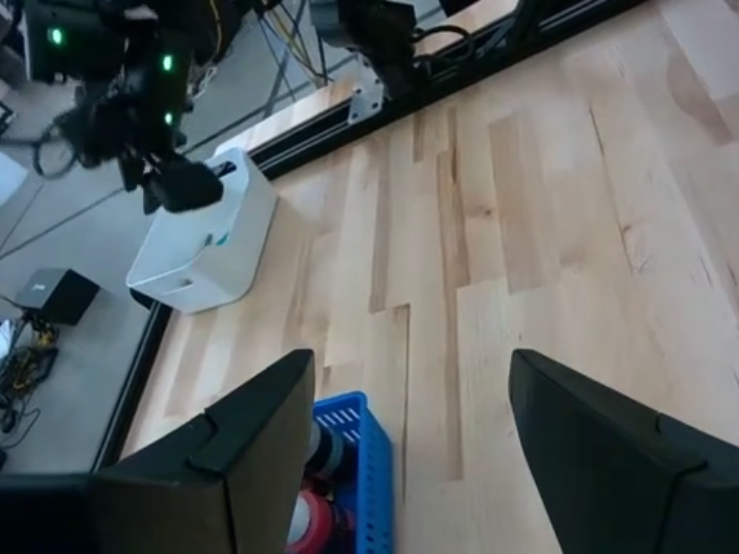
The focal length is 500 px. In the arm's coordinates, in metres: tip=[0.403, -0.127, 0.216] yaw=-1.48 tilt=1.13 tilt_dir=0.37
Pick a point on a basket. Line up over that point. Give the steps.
Basket: at (341, 453)
Going straight down, the gripper lands: below the image
Offset right in the image ≈ -0.151 m
Offset up in the image ≈ 0.075 m
Image right, in the arm's axes = (cos(yaw), sin(yaw)) = (cos(-1.48), sin(-1.48)) = (0.091, -0.996)
Image up, in the arm's axes = (-sin(yaw), cos(yaw)) = (0.996, 0.091)
Move = offset right * image right + offset up * image up = -0.151 * (0.091, -0.996) + 0.075 * (0.996, 0.091) = (0.061, 0.157) m
New position = tip + move = (0.403, -0.127) + (0.061, 0.157) = (0.464, 0.030) m
Distance to move = sqrt(0.061^2 + 0.157^2) = 0.168 m
Lined up already (within 0.02 m)? 0.168 >= 0.02, so no
